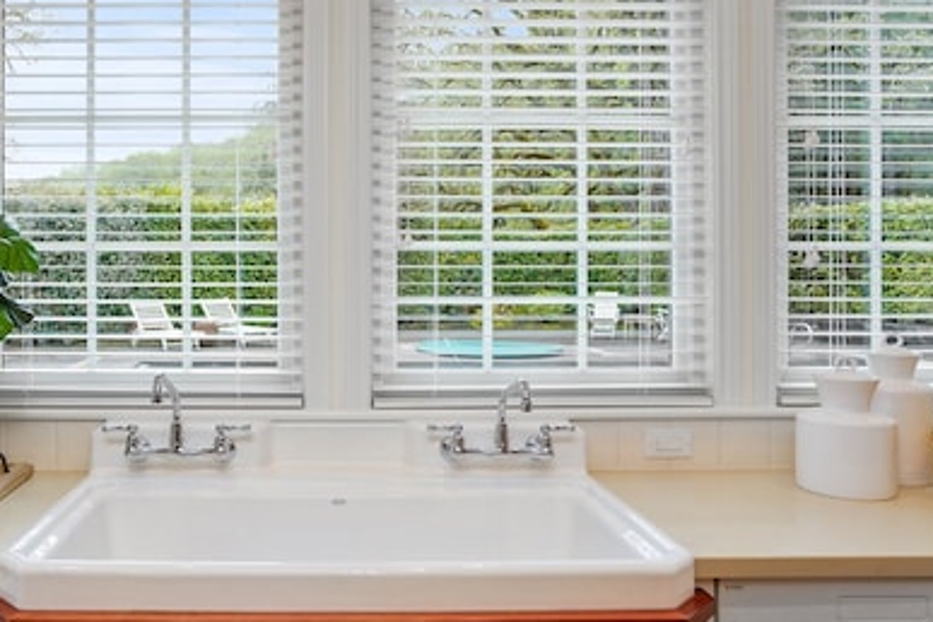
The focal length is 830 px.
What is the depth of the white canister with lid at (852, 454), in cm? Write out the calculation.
Endpoints: (794, 454), (896, 454)
Physical span ≈ 22.1 cm
Span in the image = 896 − 794 = 102 px
Distance = focal length × physical span ÷ span in the image = 830 × 22.1 ÷ 102 = 179.8 cm
